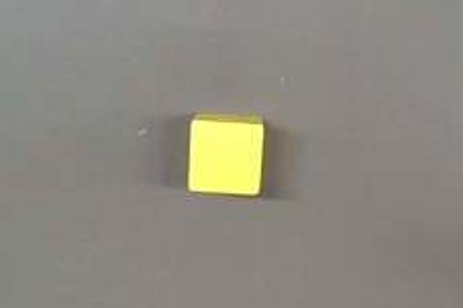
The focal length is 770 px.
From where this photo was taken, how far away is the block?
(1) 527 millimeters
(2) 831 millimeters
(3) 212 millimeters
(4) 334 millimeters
1
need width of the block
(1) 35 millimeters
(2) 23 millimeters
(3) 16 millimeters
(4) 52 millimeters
4
